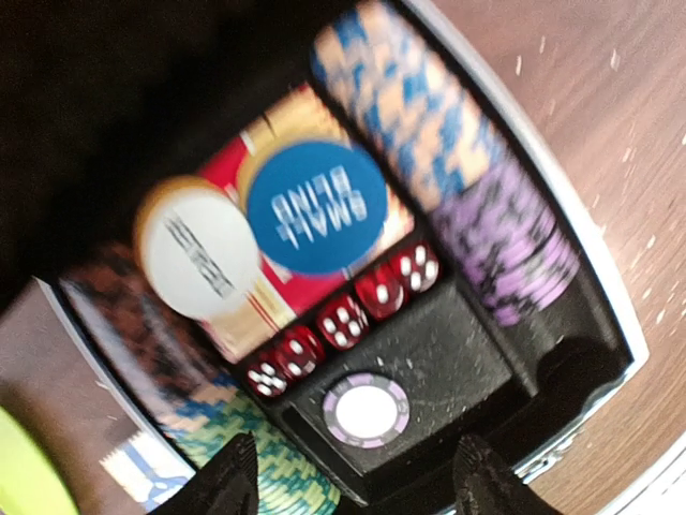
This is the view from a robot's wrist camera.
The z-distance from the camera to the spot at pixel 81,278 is 12cm.
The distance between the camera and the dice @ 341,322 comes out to 14cm.
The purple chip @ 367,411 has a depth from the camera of 16cm.
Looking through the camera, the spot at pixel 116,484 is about 18cm away.
